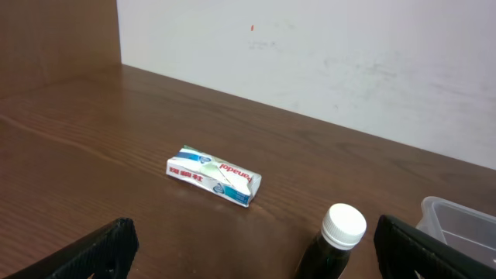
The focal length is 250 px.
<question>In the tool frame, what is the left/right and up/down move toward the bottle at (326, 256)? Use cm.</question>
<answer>Right 5.9cm, then down 9.1cm.</answer>
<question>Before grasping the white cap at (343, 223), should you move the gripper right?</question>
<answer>Yes.</answer>
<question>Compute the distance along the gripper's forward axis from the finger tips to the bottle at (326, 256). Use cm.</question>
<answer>Approximately 6.2cm.</answer>
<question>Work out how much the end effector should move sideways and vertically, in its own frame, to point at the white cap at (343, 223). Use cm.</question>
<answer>Right 6.9cm, then down 6.3cm.</answer>
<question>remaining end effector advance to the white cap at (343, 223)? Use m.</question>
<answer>Approximately 0.067m.</answer>
